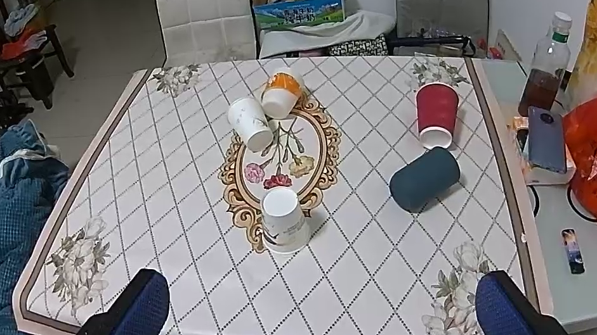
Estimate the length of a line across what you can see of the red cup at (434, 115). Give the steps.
Real size ≈ 7.2 cm
Endpoints: (417, 115), (456, 115)
Size in pixels = 456 - 417 = 39 px
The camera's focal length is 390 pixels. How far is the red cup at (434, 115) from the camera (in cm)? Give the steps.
Distance from the camera = focal length * real size / size in pixels = 390 * 7.2 / 39 = 72.0 cm
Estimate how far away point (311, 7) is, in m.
1.35
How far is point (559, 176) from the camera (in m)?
0.61
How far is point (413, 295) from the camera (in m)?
0.52
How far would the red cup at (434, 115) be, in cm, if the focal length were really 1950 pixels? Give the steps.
Distance from the camera = focal length * real size / size in pixels = 1950 * 7.2 / 39 = 360.0 cm
